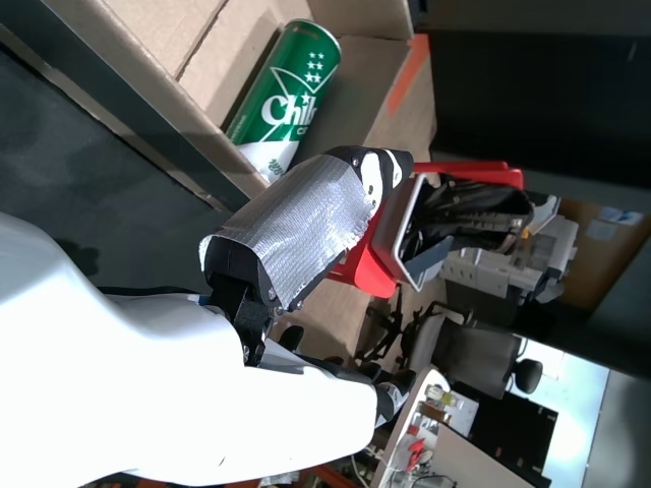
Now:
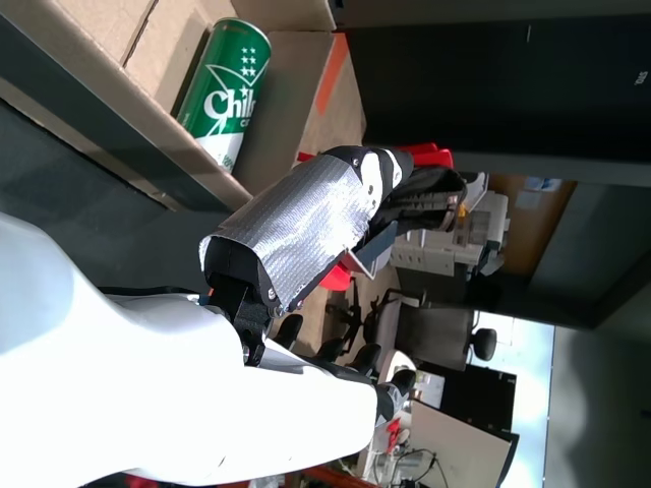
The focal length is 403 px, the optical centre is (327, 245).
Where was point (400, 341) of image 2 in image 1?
[437, 357]
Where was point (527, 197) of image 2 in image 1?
[600, 228]
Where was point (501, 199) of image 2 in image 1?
[571, 226]
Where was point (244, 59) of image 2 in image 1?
[310, 64]
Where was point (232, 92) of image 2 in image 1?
[293, 97]
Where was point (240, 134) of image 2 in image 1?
[295, 142]
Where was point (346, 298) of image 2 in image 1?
[389, 303]
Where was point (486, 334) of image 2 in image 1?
[531, 366]
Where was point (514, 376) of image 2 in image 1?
[555, 413]
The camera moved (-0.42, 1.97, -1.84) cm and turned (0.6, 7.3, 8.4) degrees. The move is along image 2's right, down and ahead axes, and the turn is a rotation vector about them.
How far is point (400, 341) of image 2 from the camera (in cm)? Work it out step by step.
In image 1: (437, 357)
Lens distortion: small
With the camera's turn undone = (437, 357) rotated by (-0.6, -7.3, -8.4) degrees = (399, 345)
Disparity in y = 345 − 341 = 4 px, too small to triangulate
Depth by eye ≈ 290.7 cm
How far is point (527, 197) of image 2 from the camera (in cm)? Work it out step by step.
In image 1: (600, 228)
Lens distortion: small
With the camera's turn undone = (600, 228) rotated by (-0.6, -7.3, -8.4) degrees = (526, 200)
Disparity in y = 200 − 197 = 3 px, too small to triangulate
Depth by eye ≈ 361.5 cm
